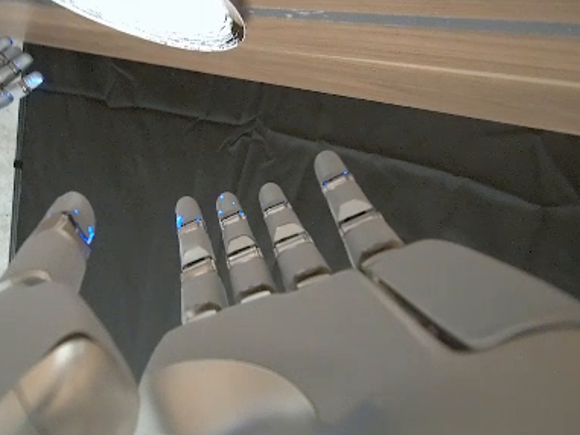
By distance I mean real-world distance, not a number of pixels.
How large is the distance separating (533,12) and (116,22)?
0.403 meters

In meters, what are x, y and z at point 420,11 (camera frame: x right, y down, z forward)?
(0.088, -0.135, 0.273)

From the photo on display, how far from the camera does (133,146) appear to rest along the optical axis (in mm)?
703

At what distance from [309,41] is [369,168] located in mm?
229

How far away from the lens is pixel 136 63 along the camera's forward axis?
69.6 cm

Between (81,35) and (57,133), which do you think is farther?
(57,133)

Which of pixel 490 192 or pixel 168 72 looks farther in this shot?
pixel 168 72

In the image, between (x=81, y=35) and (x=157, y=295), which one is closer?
(x=81, y=35)

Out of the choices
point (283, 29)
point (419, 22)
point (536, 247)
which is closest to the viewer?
point (419, 22)

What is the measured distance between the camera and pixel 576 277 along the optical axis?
483 millimetres

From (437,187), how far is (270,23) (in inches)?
12.34

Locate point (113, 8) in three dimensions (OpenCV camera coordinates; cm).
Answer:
(-21.1, -23.3, 36.8)

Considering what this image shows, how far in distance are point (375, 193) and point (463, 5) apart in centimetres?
30.8

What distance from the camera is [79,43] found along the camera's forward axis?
61.2 centimetres

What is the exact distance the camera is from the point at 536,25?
268 mm

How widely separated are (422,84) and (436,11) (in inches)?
6.45

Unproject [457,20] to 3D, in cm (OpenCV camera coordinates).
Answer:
(11.3, -12.9, 27.8)

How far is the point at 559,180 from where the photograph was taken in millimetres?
488

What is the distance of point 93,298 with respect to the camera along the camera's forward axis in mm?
757

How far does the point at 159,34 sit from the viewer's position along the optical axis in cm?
40.1

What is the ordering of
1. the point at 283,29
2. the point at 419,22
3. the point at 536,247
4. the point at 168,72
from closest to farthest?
the point at 419,22, the point at 283,29, the point at 536,247, the point at 168,72

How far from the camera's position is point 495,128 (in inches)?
20.03

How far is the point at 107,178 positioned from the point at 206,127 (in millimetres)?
298
